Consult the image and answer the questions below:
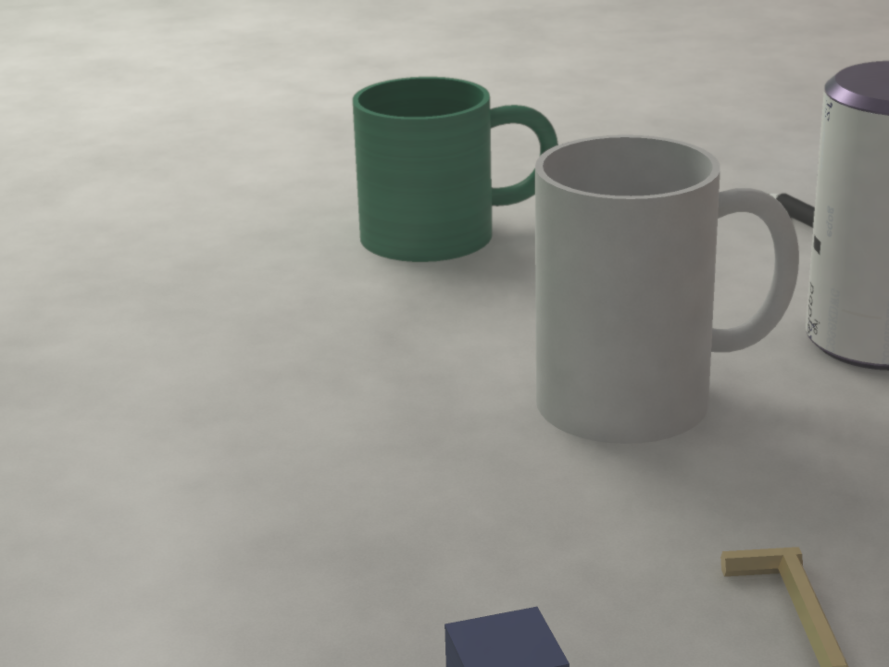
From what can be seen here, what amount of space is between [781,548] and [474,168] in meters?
0.31

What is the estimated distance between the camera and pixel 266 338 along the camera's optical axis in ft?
2.46

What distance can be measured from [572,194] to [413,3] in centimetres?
71.0

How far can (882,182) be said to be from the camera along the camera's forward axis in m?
0.67

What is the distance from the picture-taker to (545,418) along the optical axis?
0.67 m

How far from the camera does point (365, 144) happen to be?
812 mm

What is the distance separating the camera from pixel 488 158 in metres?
0.83

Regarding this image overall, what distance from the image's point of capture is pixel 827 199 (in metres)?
0.69

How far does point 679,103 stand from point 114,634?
0.61 metres

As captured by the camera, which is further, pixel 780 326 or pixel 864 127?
pixel 780 326

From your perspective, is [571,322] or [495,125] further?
[495,125]

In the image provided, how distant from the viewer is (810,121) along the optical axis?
100.4cm

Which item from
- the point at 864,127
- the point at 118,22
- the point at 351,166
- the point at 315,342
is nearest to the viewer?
the point at 864,127

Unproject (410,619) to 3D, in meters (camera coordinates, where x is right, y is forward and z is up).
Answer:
(-0.012, 0.552, -0.098)

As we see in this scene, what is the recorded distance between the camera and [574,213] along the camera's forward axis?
2.030 feet

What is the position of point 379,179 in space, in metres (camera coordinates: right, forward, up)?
(-0.033, 0.814, 0.078)

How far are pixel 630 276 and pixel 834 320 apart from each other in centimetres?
12.9
